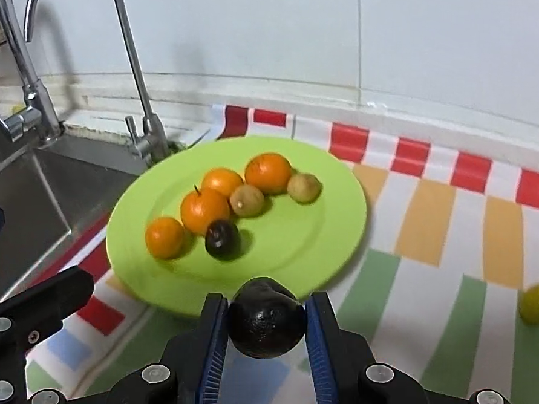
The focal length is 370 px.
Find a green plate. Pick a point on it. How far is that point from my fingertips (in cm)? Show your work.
Where the fingertips would meet: pixel (269, 305), depth: about 12.9 cm
Green plate: pixel (296, 244), depth: about 29.0 cm
Forward = object depth - fingertip depth = 29.0 - 12.9 = 16.1 cm
Right of the fingertips: about 2.2 cm
Down from the fingertips: about -0.4 cm
Distance = sqrt(forward^2 + right^2 + down^2) = sqrt(16.1^2 + 2.2^2 + (-0.4)^2) = 16.3 cm
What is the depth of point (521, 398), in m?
0.169
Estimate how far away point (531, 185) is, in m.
0.305
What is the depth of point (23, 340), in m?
0.100
